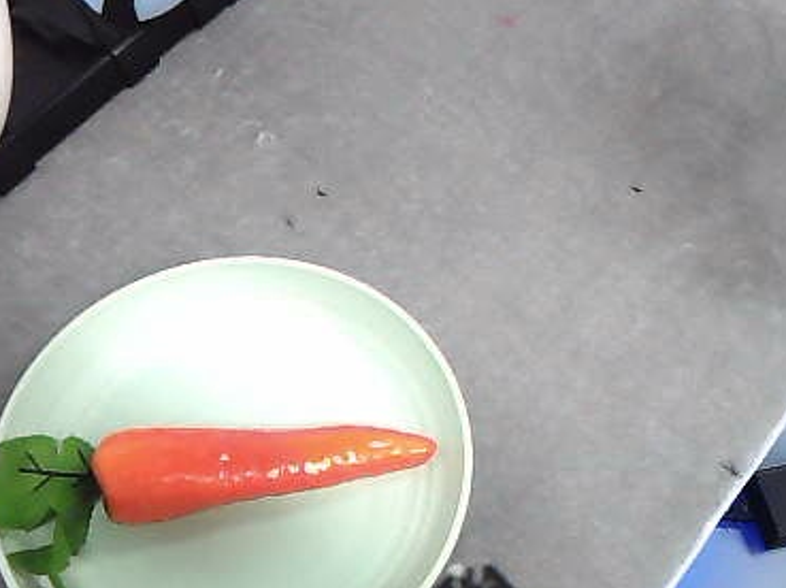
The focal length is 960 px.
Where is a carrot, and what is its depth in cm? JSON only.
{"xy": [156, 471], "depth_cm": 38.9}
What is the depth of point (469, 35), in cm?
55.6
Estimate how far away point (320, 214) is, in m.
0.50
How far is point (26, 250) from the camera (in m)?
0.48
